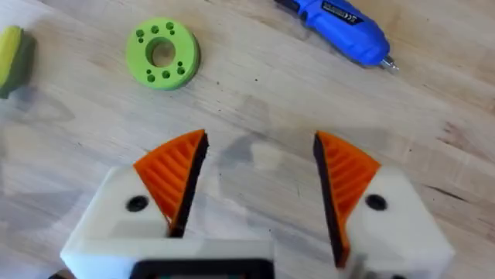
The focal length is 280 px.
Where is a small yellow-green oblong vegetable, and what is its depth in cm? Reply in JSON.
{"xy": [11, 51], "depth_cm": 34.8}
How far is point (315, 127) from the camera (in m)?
0.364
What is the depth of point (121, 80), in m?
0.371
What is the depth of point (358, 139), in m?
0.363
